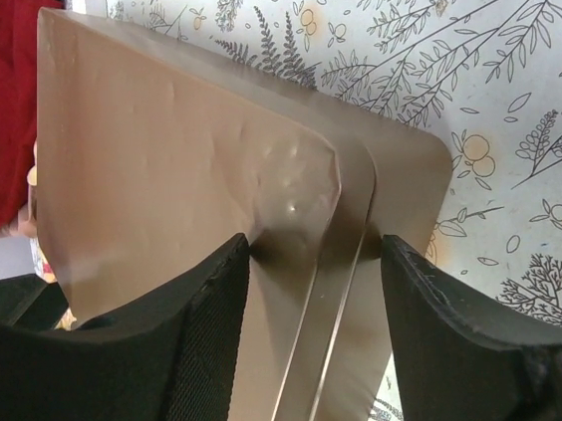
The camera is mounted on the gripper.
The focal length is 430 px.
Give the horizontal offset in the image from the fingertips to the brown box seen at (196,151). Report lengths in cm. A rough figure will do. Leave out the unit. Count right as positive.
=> -5
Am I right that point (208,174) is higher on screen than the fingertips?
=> yes
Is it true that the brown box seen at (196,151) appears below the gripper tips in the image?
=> no
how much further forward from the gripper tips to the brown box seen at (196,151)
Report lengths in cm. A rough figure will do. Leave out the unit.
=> 4
